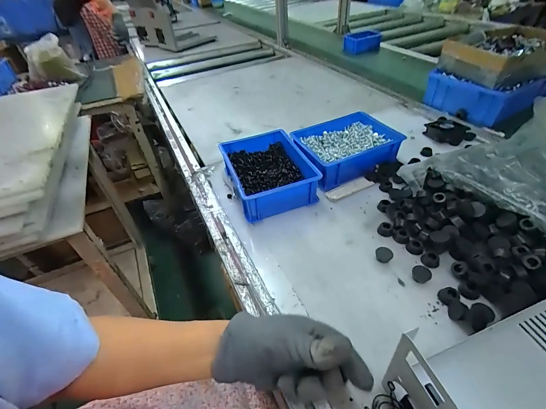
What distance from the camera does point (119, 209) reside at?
3.906 ft

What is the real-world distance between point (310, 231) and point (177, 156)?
15.84 inches

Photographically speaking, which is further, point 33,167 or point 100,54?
point 100,54

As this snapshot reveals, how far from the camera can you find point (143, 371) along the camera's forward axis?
284mm

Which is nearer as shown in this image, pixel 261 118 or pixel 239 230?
pixel 239 230

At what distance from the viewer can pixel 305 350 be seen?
0.256 m

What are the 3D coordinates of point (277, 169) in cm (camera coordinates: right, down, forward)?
(1.0, -7.3, 57.6)

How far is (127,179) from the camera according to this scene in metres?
1.231

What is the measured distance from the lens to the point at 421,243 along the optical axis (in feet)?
1.405

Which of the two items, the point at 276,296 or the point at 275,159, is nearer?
the point at 276,296

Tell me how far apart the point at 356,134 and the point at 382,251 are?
0.310 metres

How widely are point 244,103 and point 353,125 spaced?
0.482 m

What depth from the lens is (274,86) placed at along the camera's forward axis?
3.301 feet

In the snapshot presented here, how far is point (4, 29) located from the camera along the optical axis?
1.560m

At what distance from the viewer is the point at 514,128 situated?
2.094ft

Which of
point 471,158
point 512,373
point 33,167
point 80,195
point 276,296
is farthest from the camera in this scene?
point 80,195

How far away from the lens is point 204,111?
3.369 ft

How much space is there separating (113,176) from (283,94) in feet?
2.661

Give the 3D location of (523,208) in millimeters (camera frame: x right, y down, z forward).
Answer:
(346, 5, 386)

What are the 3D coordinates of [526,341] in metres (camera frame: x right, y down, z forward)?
(0.265, 0.144, 0.293)

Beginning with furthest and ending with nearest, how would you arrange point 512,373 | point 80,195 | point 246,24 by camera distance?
point 246,24, point 80,195, point 512,373

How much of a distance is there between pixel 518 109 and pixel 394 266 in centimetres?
58.1

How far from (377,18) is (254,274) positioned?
2078mm
